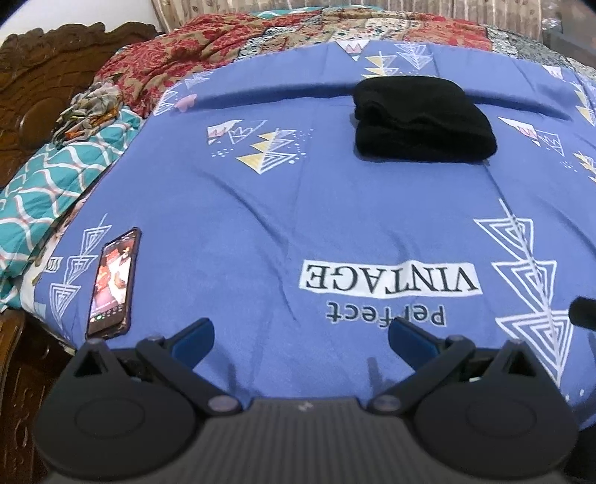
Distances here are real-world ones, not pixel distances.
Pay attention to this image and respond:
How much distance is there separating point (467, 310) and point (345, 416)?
185mm

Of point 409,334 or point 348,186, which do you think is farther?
point 348,186

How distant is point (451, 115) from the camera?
12.18 inches

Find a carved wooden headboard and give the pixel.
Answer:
[40,82]

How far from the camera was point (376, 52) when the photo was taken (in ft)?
1.596

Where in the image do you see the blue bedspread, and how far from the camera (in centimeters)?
(298, 208), 30.5 centimeters

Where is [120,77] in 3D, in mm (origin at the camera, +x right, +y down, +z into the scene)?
(-575, -562, 591)

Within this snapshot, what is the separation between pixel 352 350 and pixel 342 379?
2.3cm

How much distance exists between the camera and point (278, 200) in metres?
0.319

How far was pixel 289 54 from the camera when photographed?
554mm

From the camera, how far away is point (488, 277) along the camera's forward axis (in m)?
0.209

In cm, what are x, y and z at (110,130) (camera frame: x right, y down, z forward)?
(-50.4, -33.0, 53.8)

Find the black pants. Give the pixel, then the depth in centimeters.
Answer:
(421,119), 30.4 centimeters

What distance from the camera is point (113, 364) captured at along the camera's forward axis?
67 millimetres

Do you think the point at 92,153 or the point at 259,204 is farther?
the point at 92,153

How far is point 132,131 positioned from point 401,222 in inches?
28.38

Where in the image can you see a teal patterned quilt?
(48, 190)

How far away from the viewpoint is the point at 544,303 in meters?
0.179

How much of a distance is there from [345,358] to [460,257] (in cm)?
13.8

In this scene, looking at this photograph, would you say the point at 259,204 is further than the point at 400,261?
Yes

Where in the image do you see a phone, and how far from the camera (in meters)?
[113,282], 0.283 meters

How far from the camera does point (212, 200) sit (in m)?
0.346
